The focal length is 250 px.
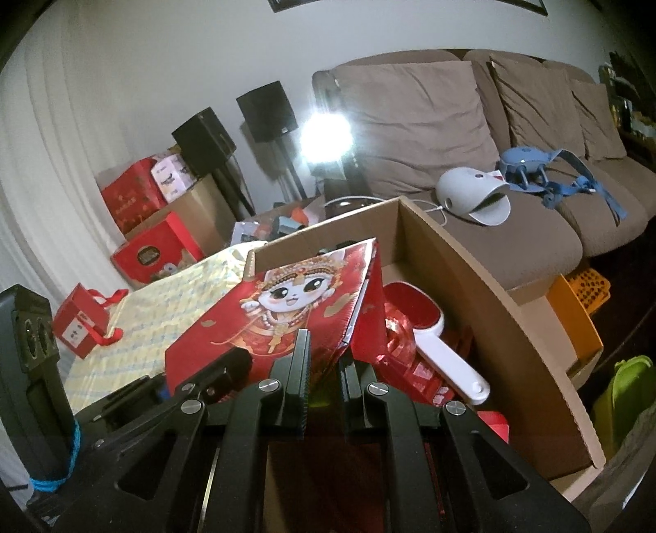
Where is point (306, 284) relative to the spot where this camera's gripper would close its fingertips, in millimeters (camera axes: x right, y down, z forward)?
(-12, -28, 55)

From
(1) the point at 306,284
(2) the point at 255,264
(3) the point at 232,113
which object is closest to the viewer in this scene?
(1) the point at 306,284

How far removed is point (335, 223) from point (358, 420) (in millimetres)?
309

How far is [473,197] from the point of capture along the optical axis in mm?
517

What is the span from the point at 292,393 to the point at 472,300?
0.202 meters

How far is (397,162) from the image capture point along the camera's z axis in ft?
2.373

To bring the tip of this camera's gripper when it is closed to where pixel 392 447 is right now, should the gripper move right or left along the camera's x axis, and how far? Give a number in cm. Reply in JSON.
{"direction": "right", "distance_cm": 1.7}

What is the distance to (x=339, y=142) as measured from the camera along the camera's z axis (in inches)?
20.98

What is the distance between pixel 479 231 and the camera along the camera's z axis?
1.751 feet

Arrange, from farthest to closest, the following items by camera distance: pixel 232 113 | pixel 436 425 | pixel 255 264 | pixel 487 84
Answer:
pixel 232 113, pixel 487 84, pixel 255 264, pixel 436 425

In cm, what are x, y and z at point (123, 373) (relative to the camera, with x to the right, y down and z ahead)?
(-32.3, 16.5, 29.4)

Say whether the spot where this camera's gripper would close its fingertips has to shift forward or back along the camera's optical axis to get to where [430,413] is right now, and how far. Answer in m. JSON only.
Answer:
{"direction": "back", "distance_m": 0.061}

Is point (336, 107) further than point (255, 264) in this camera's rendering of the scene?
Yes

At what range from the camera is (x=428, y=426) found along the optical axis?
6.3cm

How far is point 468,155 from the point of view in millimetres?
688

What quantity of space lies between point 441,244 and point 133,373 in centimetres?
46.0

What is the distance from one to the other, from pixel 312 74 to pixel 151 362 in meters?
1.168

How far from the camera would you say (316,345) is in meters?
0.126

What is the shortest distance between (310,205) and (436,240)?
64.1 centimetres

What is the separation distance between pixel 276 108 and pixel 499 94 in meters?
0.934

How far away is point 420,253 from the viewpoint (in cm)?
32.6

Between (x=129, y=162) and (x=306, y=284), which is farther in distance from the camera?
(x=129, y=162)

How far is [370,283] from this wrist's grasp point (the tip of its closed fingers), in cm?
5.3

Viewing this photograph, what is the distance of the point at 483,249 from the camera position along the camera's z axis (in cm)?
49.5

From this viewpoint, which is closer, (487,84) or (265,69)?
(487,84)

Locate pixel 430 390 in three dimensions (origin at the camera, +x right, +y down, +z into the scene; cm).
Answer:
(10.5, 11.4, 20.8)

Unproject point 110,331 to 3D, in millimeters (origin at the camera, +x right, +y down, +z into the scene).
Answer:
(-480, 136, 416)
